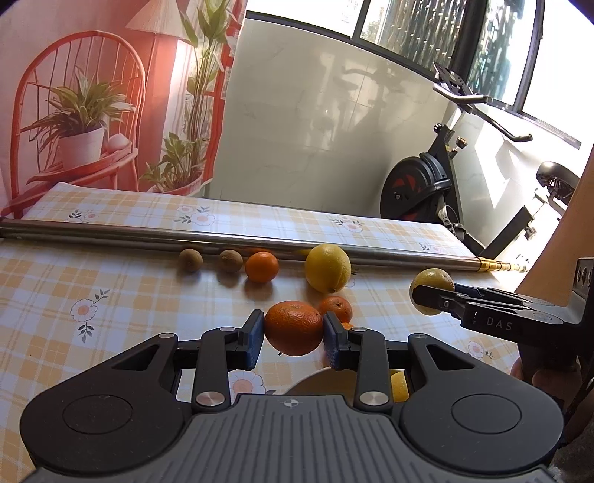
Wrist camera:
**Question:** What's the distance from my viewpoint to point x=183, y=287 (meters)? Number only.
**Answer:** 0.288

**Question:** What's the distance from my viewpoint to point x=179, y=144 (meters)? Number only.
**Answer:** 0.884

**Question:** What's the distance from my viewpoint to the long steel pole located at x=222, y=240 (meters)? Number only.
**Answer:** 0.332

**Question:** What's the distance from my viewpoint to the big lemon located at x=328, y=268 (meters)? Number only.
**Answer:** 0.312

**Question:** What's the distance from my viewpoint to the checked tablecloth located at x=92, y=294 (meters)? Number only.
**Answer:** 0.239

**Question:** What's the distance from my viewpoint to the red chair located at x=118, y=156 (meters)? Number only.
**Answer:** 0.623

